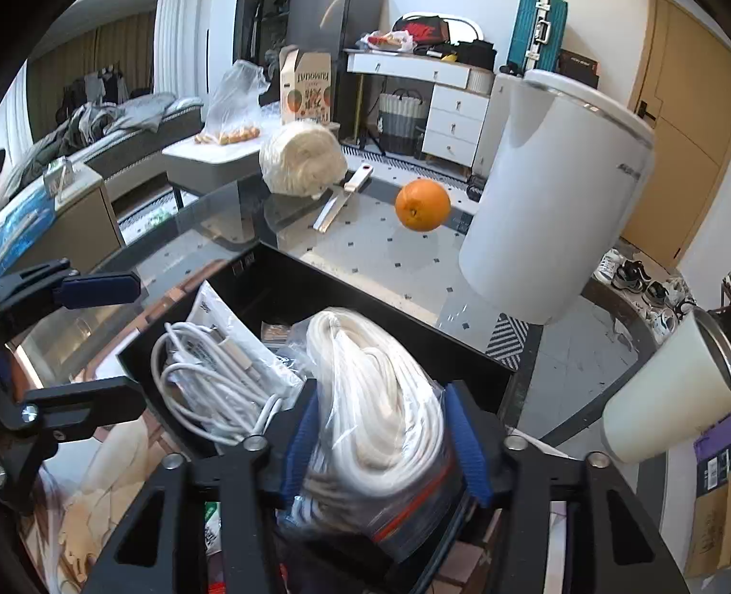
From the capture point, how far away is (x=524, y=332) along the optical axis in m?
0.25

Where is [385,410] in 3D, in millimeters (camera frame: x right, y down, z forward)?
(7, 44, 108)

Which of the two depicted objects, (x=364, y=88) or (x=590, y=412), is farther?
(x=364, y=88)

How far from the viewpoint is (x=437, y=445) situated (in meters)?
0.10

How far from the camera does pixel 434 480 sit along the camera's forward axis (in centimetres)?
9.6

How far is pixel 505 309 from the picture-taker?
0.867ft

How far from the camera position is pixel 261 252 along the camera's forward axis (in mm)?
181

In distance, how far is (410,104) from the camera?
158.8 cm

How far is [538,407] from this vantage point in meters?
0.19

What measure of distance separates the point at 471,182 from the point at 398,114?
678 mm

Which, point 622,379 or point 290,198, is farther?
point 290,198

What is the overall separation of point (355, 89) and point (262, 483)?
2385 millimetres

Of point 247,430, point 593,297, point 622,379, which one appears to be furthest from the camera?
point 593,297

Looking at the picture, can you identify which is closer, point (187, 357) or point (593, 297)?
point (187, 357)

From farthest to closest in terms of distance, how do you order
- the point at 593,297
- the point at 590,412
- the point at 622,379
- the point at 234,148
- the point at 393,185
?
1. the point at 234,148
2. the point at 393,185
3. the point at 593,297
4. the point at 622,379
5. the point at 590,412

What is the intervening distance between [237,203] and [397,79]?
1992 mm

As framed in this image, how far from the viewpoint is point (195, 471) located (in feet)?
0.20

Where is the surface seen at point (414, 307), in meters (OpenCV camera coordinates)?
(0.044, 0.009, 0.260)

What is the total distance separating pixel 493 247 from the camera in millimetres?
252

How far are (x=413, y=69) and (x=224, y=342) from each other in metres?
1.93

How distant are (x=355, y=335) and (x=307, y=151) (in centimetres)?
32.1

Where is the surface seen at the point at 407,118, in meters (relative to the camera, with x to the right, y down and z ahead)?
(0.254, -1.183, 1.671)

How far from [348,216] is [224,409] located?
0.978 feet
